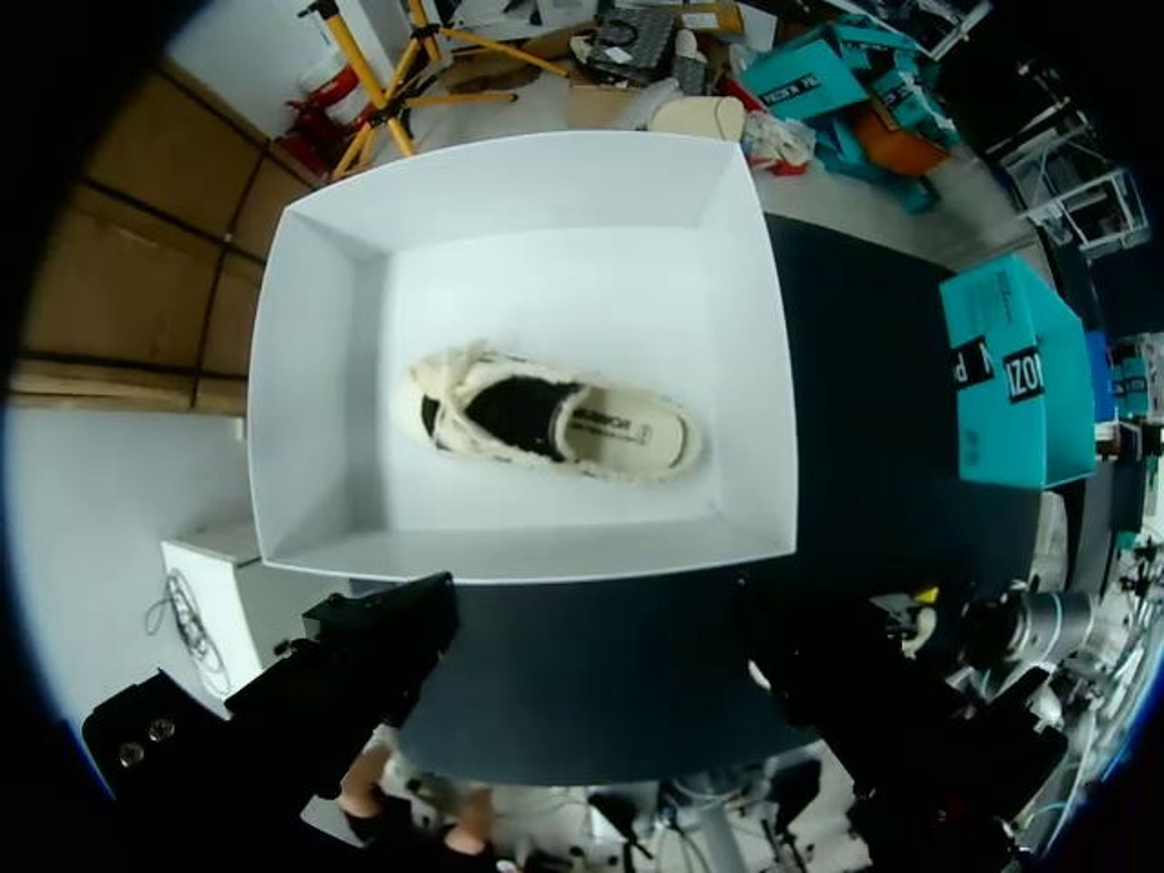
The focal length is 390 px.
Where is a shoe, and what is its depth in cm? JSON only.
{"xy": [479, 401], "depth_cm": 28.2}
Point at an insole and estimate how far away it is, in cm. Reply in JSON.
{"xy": [621, 431], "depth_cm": 31.8}
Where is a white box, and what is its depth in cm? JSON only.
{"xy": [608, 253], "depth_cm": 34.1}
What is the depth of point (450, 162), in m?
0.219
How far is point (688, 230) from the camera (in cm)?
34.1
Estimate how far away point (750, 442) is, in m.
0.271
